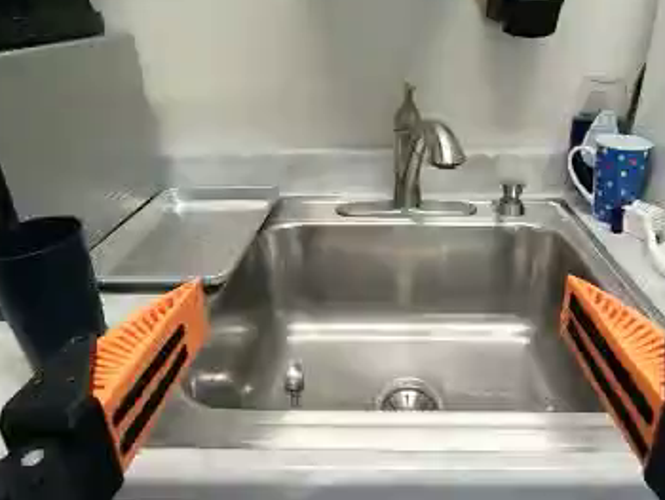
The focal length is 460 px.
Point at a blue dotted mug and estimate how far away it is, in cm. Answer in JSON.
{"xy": [622, 154], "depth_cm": 74.5}
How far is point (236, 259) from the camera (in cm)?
68.7
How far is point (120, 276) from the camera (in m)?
0.653
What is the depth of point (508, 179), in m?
0.912
